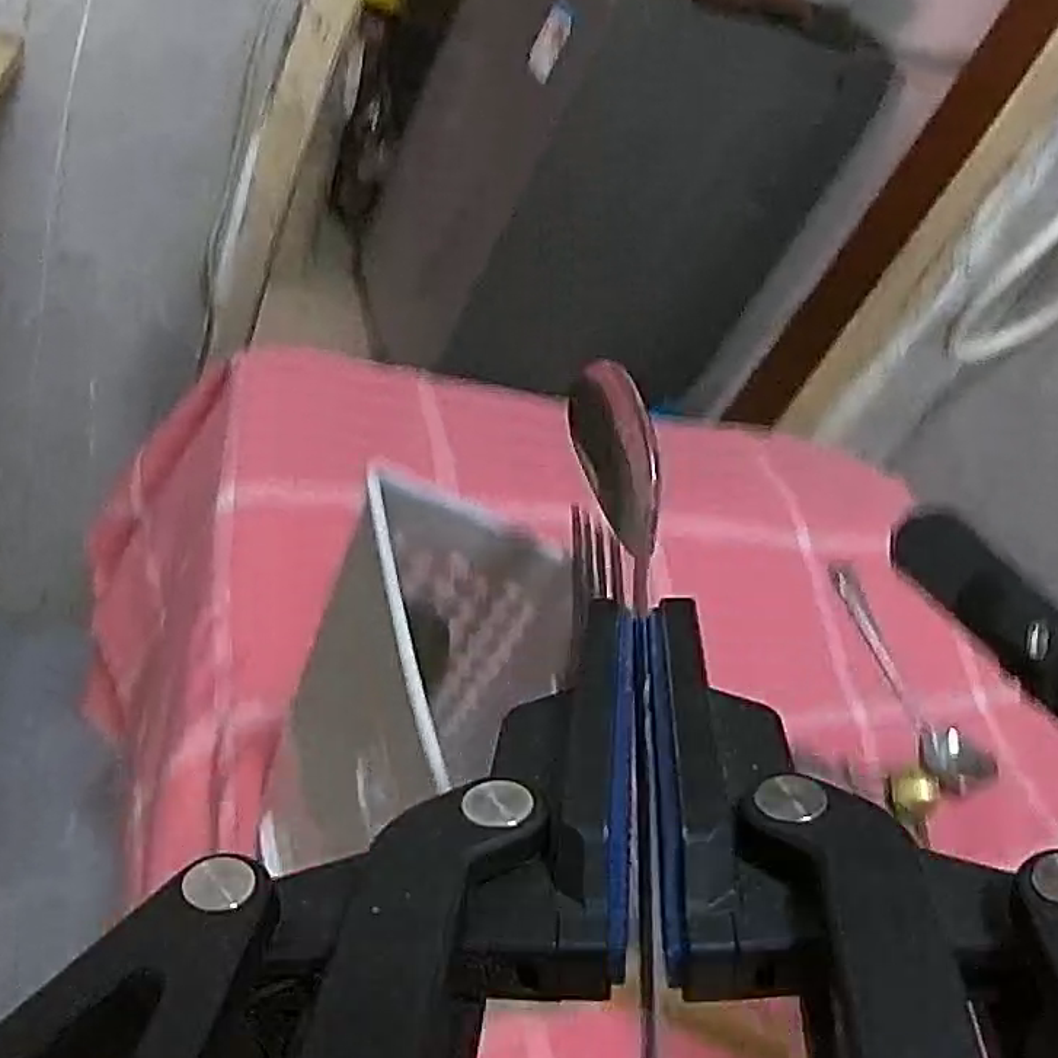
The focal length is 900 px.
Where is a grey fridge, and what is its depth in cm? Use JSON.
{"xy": [613, 153], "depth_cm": 118.6}
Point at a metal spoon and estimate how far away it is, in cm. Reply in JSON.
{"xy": [952, 757], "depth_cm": 43.0}
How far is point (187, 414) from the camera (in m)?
0.456
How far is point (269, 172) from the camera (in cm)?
67.9
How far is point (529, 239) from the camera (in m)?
1.239
